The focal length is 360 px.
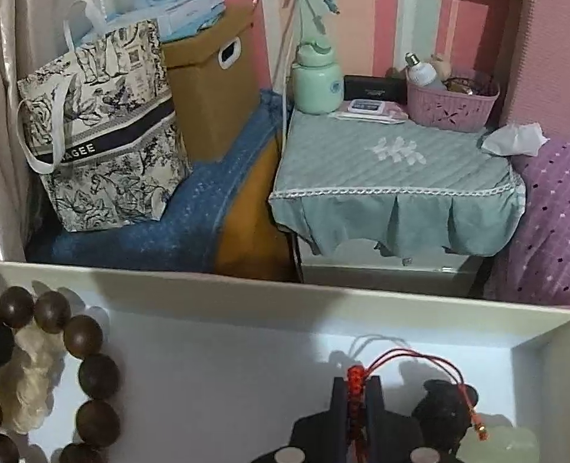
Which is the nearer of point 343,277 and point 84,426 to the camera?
point 84,426

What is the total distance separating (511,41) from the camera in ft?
1.887

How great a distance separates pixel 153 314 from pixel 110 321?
1.00 inches

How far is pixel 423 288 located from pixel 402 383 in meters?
0.728

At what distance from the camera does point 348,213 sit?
64.3 centimetres

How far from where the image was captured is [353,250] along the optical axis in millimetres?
727

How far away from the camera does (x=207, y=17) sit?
592 millimetres

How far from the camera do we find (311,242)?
2.343 ft

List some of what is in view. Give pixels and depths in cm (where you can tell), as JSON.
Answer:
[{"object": "red cord bracelet", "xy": [356, 377]}, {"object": "black charm", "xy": [438, 412], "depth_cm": 9.6}]

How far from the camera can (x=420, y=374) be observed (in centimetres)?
11.9

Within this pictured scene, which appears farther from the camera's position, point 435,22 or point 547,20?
point 435,22

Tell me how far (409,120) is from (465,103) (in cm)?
13.1

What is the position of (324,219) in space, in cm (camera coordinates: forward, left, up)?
(65.5, -7.0, 2.3)

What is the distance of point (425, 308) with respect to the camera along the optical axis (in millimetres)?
109

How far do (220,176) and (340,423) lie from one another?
2.071 feet

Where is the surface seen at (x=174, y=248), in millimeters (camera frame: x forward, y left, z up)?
(567, 177, -22)

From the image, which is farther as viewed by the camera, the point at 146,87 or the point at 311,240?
the point at 311,240

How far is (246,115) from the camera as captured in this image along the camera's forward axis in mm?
810
